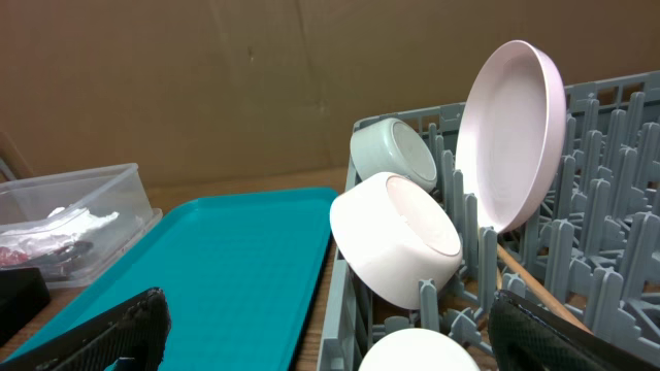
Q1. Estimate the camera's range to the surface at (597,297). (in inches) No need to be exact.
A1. 9

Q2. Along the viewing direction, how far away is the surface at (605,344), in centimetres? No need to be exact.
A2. 6

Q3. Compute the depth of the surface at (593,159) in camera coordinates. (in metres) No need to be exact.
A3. 0.38

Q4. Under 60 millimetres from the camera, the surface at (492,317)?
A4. no

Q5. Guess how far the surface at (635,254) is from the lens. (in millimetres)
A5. 239

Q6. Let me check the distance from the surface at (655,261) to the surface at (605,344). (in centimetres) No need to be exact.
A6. 30

